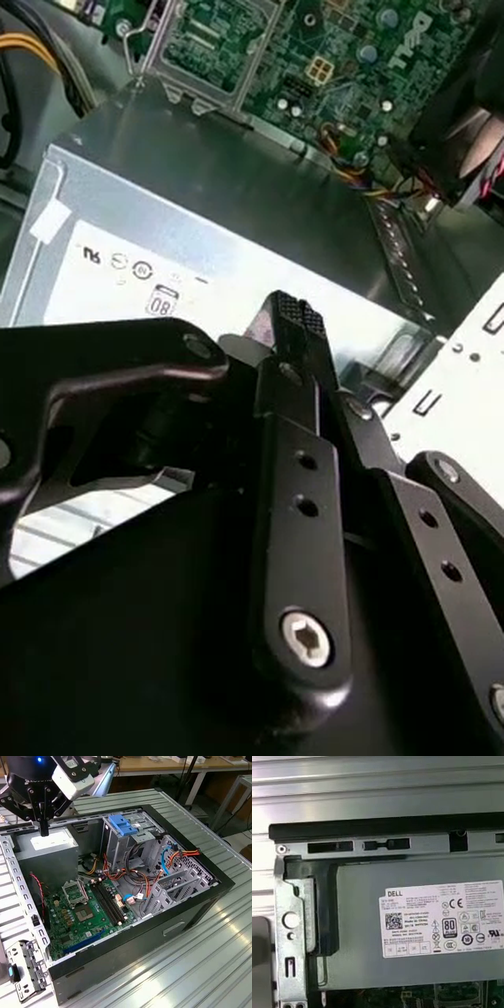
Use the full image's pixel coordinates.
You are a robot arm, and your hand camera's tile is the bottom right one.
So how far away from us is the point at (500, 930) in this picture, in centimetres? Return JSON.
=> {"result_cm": 21.2}
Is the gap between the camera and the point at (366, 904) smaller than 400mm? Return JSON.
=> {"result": true}
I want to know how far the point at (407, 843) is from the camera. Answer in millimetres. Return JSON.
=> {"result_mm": 207}
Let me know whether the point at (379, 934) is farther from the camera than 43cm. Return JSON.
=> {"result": false}
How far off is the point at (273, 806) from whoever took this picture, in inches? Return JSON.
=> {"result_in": 15.1}
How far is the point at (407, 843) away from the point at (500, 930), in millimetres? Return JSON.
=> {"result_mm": 78}
